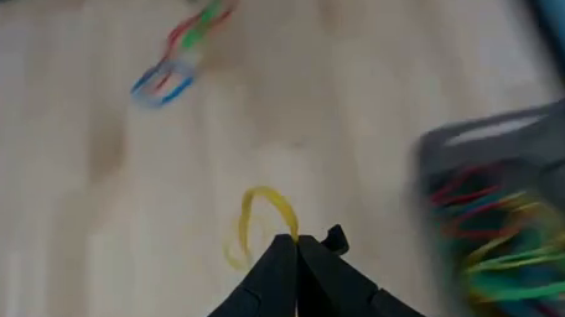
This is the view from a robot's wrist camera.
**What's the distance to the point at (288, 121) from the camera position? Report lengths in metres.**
0.408 m.

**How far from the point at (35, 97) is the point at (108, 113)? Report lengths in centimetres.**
10.6 cm.

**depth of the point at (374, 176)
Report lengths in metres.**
0.377 m.

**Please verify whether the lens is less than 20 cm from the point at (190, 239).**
No.

